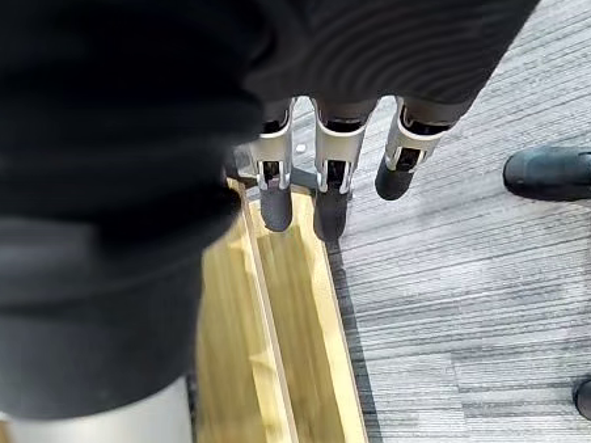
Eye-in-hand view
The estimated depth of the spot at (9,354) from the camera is 0.046 m.
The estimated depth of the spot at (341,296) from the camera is 0.654 m.
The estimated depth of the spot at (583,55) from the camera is 0.500 m.
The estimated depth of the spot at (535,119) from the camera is 0.524 m.
